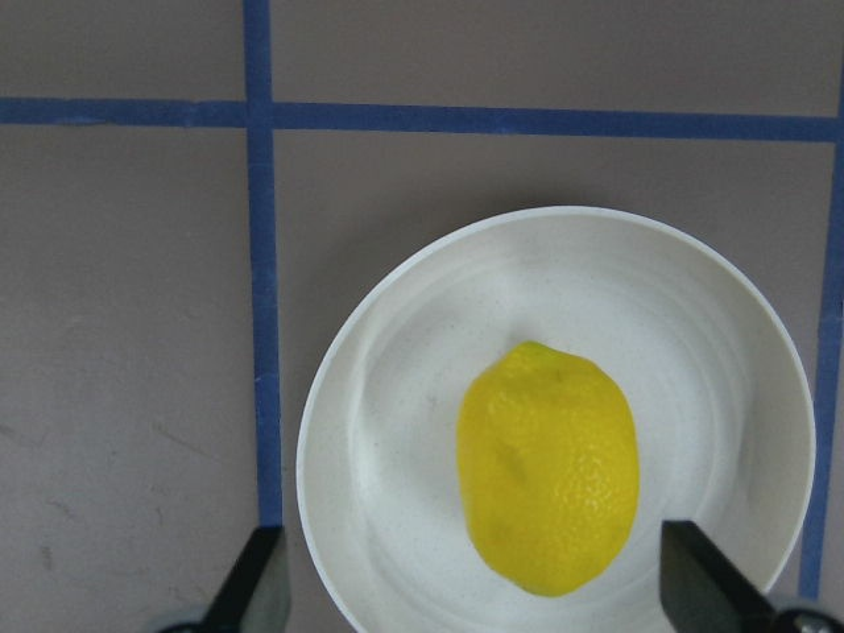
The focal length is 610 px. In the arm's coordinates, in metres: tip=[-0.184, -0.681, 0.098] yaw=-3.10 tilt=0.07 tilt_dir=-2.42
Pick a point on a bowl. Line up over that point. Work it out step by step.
Bowl: at (608, 286)
Going straight down, the gripper lands at: (443, 442)
Gap right in the image ~ 0.067 m
Gap up in the image ~ 0.062 m
Image right, in the arm's axes = (cos(yaw), sin(yaw)) = (cos(-3.10), sin(-3.10)) = (-0.999, -0.042)
Image up, in the arm's axes = (-sin(yaw), cos(yaw)) = (0.042, -0.999)
Move = gap right * image right + gap up * image up = 0.067 * (-0.999, -0.042) + 0.062 * (0.042, -0.999) = (-0.064, -0.065) m
New position = tip + move = (-0.184, -0.681) + (-0.064, -0.065) = (-0.248, -0.746) m
Length of the move = sqrt((-0.064)**2 + (-0.065)**2) = 0.091 m
Already lined up (within 0.02 m)? 0.091 >= 0.02, so no
